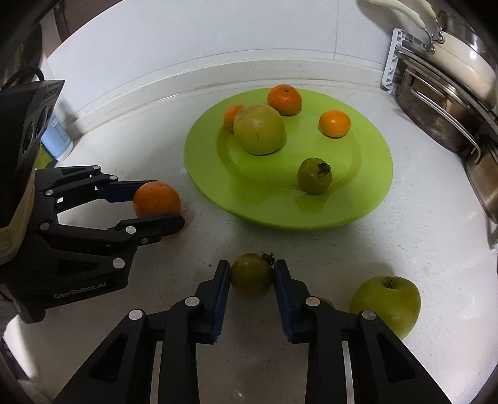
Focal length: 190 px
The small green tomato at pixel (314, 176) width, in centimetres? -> 2.8 centimetres
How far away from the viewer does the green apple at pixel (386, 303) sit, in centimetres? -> 7.7 centimetres
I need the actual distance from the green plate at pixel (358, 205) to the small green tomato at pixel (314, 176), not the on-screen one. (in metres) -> 0.043 metres
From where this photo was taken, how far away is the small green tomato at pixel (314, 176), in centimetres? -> 13.8 centimetres
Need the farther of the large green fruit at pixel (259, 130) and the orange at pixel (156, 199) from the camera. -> the large green fruit
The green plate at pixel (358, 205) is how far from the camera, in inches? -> 5.3 inches
